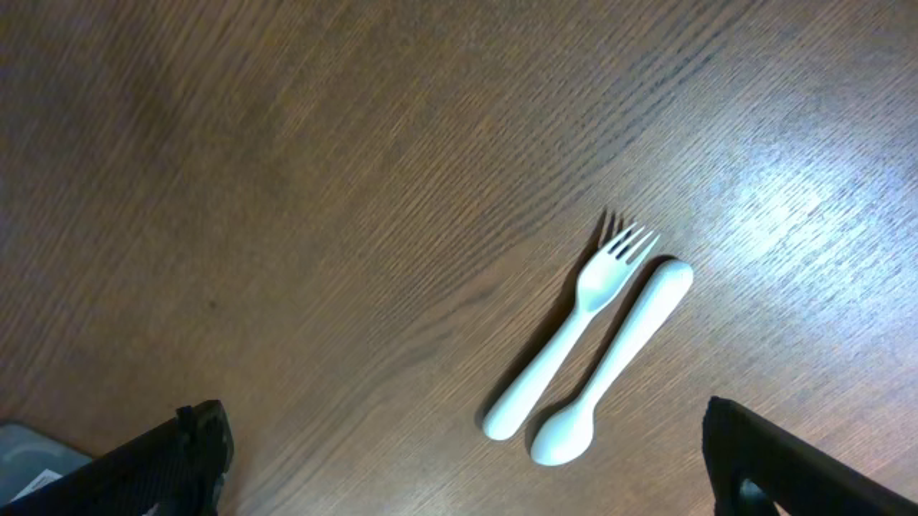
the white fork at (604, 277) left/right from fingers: 8.1 centimeters right
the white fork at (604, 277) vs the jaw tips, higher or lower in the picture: higher
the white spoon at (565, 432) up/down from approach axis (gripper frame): 15.0 centimeters down
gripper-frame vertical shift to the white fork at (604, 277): 4.5 centimeters down
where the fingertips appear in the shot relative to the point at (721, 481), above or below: above
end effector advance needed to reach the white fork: 15.6 centimeters
